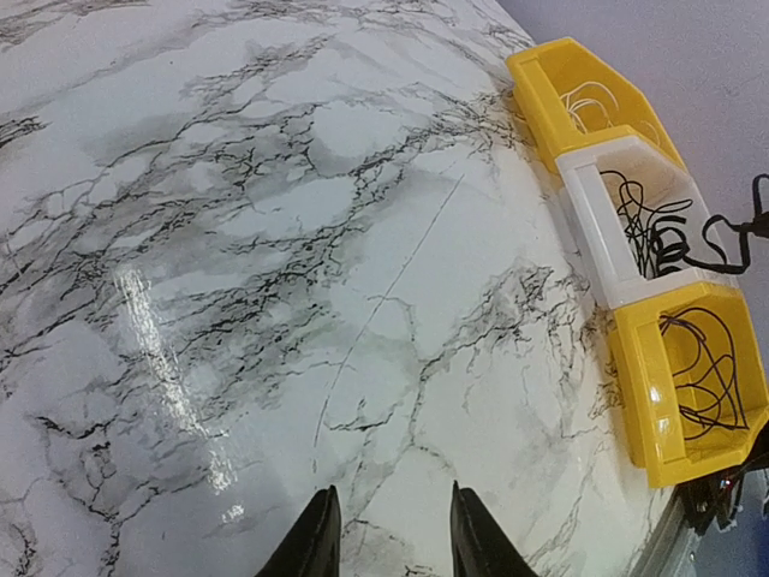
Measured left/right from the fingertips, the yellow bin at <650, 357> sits 16 centimeters to the right.
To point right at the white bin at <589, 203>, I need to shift 14 centimeters to the right and 4 centimeters up.
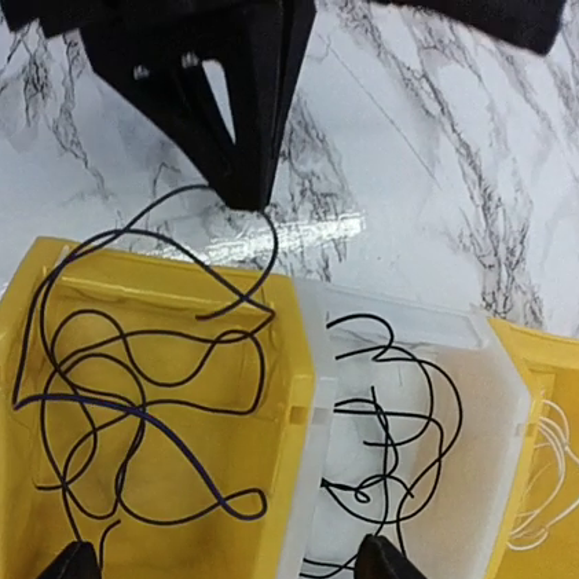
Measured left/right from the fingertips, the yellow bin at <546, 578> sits 21 centimeters to the right.
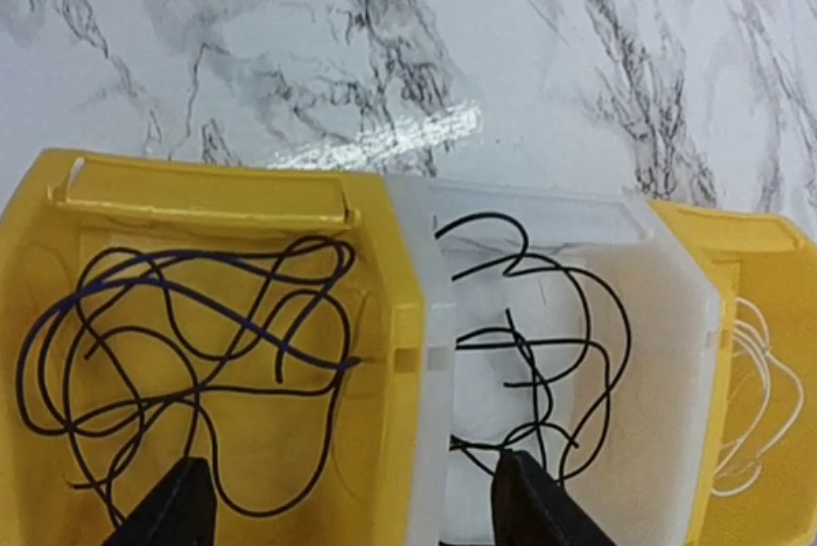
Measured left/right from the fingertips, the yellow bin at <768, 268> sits 23 centimeters to the right.
